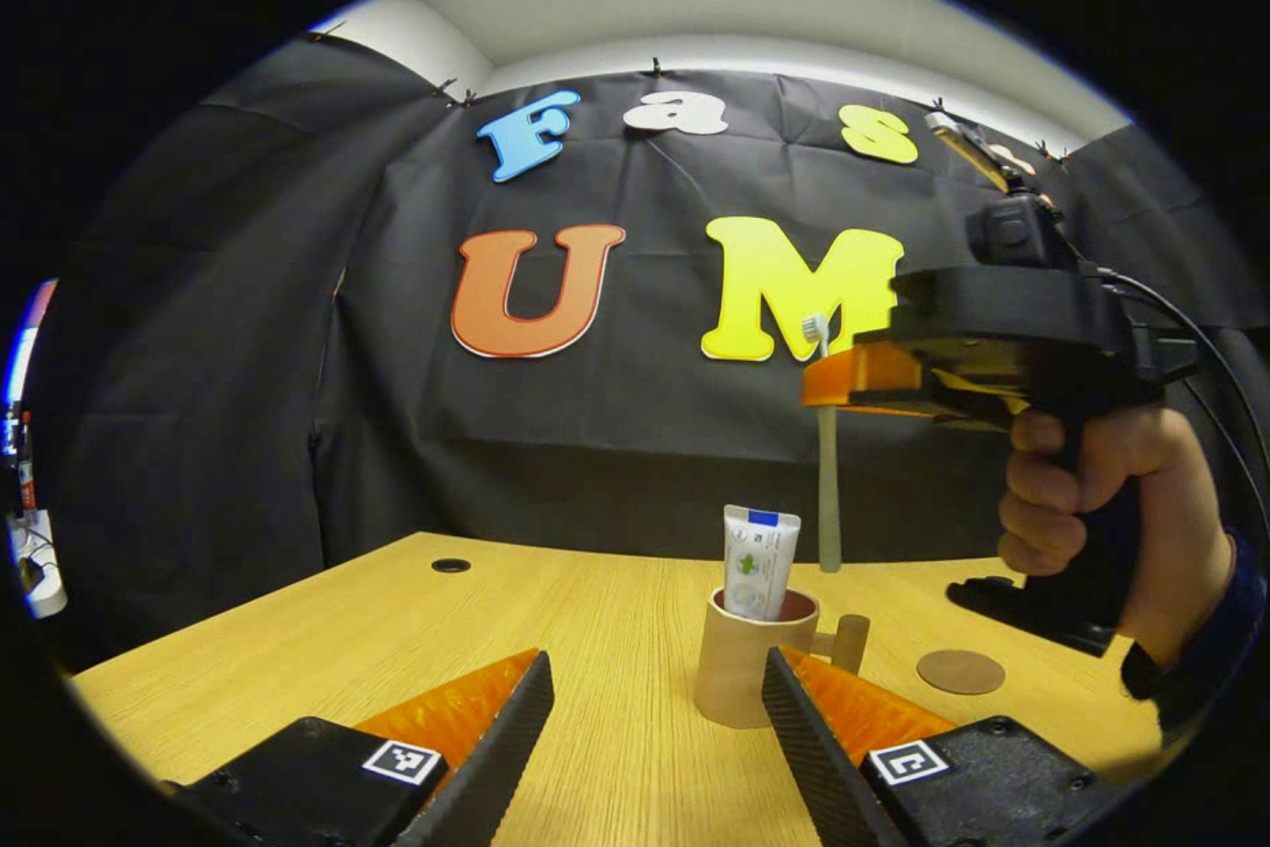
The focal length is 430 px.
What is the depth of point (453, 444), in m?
0.61
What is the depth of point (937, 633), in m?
0.34
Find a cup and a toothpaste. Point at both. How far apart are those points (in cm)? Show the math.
Cup: pixel (741, 637), depth ≈ 23.0 cm
Toothpaste: pixel (758, 529), depth ≈ 23.0 cm
Offset across the image ≈ 7.2 cm
Depth offset = 23.0 - 23.0 = 0.0 cm
Straight-line distance = √(offset across the image² + depth offset²) = √(7.2² + 0.0²) = 7.2 cm
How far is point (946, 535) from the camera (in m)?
0.62
